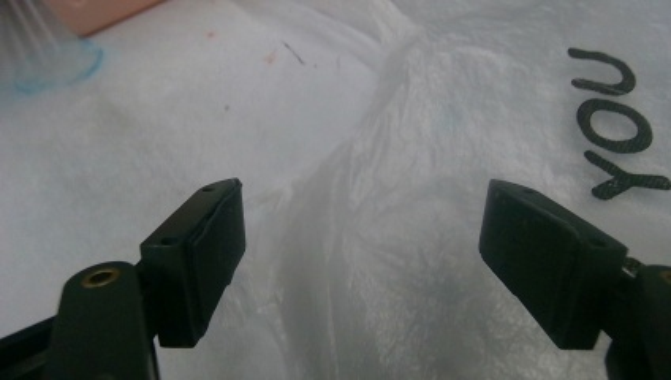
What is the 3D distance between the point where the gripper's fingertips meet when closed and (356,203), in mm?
17

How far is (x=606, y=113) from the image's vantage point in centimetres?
13.9

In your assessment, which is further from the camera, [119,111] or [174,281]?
[119,111]

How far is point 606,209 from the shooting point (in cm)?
11.9

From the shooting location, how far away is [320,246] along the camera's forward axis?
0.401 ft

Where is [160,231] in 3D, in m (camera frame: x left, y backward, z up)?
(0.035, -0.070, -0.009)

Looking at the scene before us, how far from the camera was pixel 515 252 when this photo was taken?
0.081 meters

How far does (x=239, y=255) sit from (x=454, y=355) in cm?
6.9

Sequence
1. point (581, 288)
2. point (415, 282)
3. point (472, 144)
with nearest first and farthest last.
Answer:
point (581, 288) < point (415, 282) < point (472, 144)

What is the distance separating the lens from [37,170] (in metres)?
0.152

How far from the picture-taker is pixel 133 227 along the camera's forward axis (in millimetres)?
133

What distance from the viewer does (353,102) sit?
15.6 centimetres

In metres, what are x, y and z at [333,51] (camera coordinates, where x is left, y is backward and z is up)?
(0.001, -0.176, 0.071)

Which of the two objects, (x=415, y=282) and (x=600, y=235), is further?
(x=415, y=282)

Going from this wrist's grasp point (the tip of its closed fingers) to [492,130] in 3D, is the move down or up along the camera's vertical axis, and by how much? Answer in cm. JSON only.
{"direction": "up", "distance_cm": 3.1}

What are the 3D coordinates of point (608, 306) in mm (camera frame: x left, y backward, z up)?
(-52, -64, -22)

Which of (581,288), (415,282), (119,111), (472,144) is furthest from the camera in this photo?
(119,111)

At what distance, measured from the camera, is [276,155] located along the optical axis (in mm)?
145

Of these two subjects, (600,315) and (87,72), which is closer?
(600,315)

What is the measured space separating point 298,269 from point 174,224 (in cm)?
5.5

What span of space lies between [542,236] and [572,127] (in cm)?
8.8

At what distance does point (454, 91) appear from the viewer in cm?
15.2

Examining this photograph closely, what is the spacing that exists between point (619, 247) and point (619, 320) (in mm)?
13

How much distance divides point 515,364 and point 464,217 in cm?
4.7

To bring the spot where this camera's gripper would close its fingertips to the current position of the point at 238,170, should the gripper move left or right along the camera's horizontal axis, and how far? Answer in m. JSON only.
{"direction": "left", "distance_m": 0.049}

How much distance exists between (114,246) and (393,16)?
172 mm

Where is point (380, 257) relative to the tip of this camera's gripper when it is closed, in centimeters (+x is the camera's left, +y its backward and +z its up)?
(-0.7, -0.6, -1.7)
